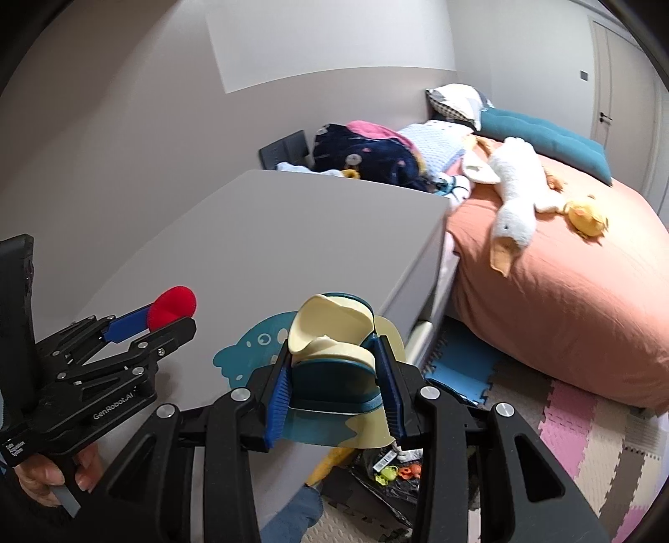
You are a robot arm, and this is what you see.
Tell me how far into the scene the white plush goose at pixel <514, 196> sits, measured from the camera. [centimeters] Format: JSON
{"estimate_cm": 68}

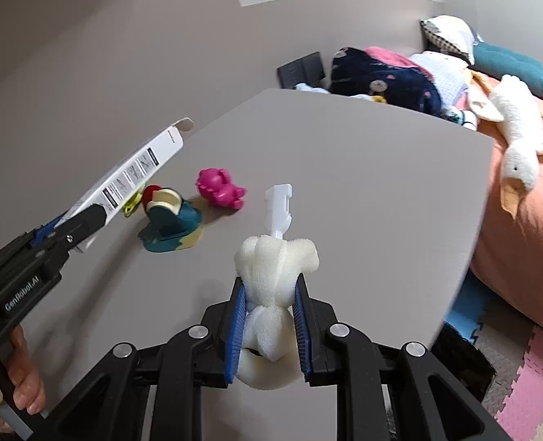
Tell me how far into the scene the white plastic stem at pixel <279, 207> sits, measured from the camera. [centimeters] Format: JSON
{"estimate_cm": 15}

